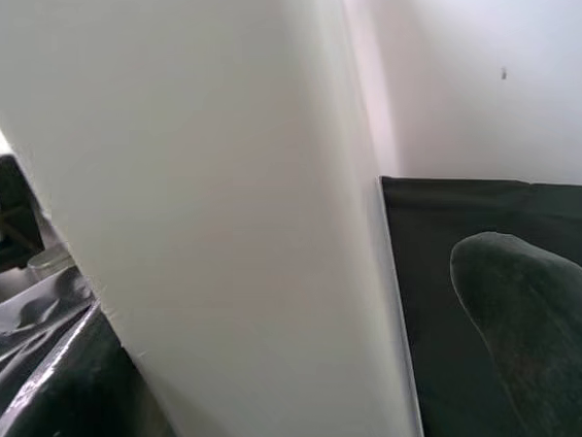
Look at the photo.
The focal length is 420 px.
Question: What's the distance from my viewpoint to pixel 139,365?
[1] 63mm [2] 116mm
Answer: [1]

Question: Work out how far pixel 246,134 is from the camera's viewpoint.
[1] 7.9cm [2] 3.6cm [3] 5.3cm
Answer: [3]

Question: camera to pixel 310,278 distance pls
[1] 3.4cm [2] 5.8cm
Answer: [2]

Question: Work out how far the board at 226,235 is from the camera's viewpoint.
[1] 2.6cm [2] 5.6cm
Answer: [2]

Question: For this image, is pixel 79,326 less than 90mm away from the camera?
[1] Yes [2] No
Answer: [1]

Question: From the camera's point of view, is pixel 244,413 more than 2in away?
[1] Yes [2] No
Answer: [1]

